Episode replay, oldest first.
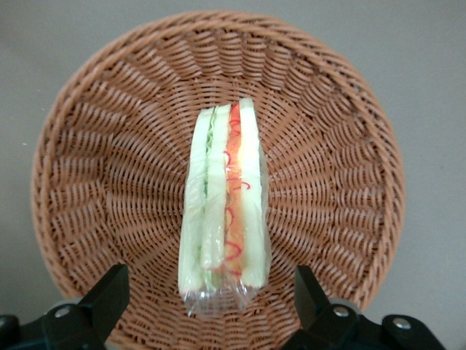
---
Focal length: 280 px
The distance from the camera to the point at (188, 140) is 26.0 centimeters.
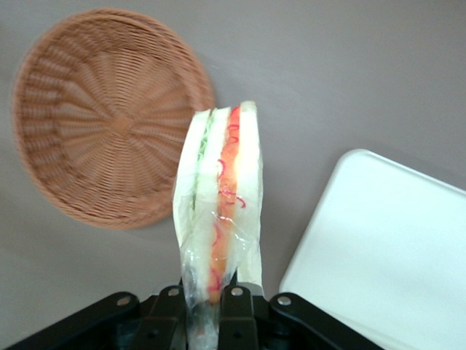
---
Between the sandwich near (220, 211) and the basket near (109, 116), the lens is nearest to the sandwich.
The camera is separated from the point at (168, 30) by 35.7 centimeters.
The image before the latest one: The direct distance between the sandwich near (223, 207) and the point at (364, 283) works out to 14.3 centimeters.
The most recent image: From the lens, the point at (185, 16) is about 41.0 centimeters away.
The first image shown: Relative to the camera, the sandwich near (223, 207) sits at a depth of 16.0 centimeters.
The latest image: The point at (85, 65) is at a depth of 41.8 centimeters.
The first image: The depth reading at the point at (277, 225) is 26.2 centimeters.
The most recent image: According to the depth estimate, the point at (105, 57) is 41.3 centimeters from the camera.
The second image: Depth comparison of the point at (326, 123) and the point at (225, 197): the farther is the point at (326, 123).
